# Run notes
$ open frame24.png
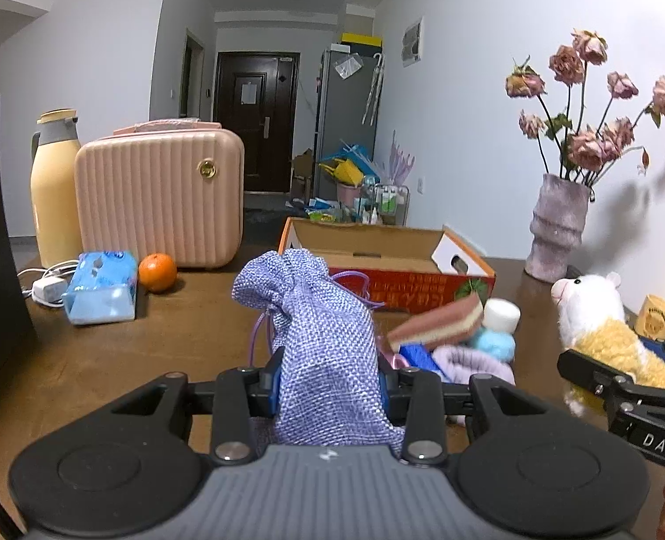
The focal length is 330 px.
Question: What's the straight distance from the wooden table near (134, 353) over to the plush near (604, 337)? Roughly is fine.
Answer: 44 centimetres

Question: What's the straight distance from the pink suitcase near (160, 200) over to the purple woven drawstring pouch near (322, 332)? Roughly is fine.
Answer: 46 centimetres

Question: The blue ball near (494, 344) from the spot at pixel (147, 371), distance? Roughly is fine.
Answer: 38 centimetres

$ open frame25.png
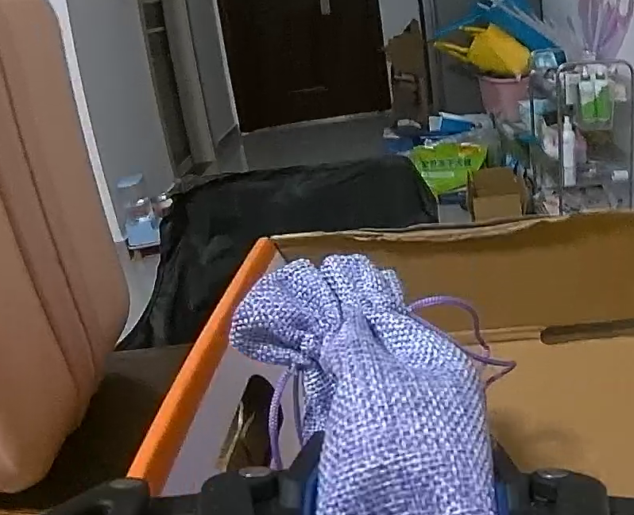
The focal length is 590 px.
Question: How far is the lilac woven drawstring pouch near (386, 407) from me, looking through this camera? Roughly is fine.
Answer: 12 centimetres

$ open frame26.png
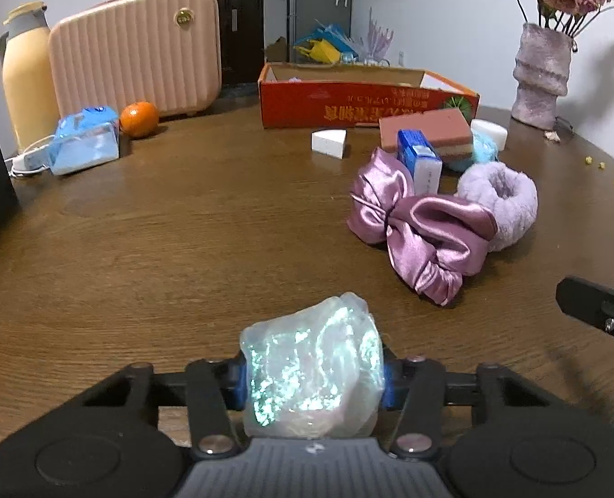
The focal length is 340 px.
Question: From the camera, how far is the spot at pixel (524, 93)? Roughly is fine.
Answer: 59 centimetres

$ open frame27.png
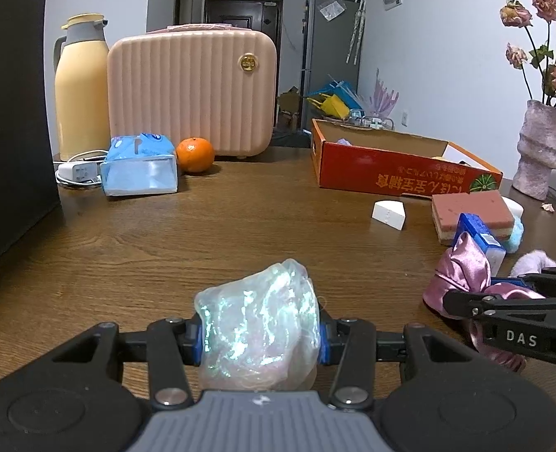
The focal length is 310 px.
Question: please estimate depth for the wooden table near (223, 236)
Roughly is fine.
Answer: 31 centimetres

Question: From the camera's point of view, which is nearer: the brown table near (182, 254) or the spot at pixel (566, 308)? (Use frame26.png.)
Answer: the spot at pixel (566, 308)

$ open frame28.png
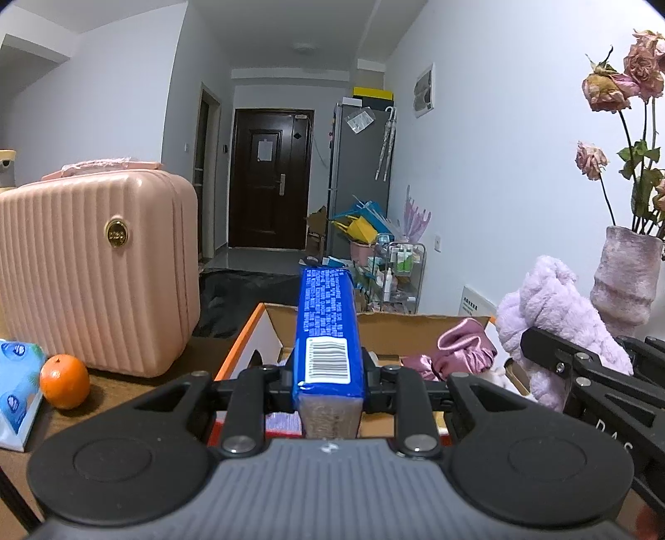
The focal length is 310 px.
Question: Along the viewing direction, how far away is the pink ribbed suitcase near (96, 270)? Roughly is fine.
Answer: 25 centimetres

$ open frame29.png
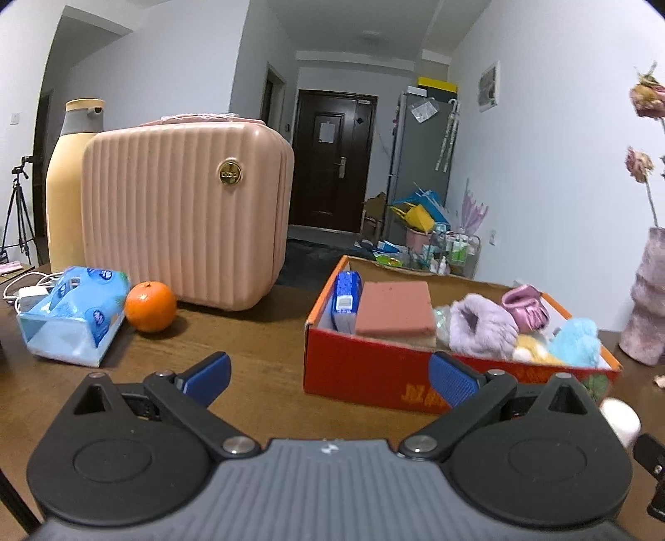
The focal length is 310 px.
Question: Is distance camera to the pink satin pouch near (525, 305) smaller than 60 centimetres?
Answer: yes

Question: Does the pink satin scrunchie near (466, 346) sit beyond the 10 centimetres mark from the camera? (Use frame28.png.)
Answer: yes

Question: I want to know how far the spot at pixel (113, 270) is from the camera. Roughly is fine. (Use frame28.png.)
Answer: 26 centimetres

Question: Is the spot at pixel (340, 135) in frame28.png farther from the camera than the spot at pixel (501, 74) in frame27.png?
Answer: yes

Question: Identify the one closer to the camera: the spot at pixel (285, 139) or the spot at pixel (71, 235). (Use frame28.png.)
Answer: the spot at pixel (71, 235)

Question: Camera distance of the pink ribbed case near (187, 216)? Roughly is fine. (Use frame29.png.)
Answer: 33 centimetres

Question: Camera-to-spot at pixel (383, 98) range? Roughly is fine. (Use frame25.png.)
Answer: 441 centimetres

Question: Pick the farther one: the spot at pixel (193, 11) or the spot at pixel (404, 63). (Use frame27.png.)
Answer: the spot at pixel (193, 11)

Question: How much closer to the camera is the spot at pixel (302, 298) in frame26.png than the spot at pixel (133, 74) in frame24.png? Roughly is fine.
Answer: 173 centimetres

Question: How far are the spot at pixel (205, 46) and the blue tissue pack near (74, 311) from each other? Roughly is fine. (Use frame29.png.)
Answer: 285 centimetres

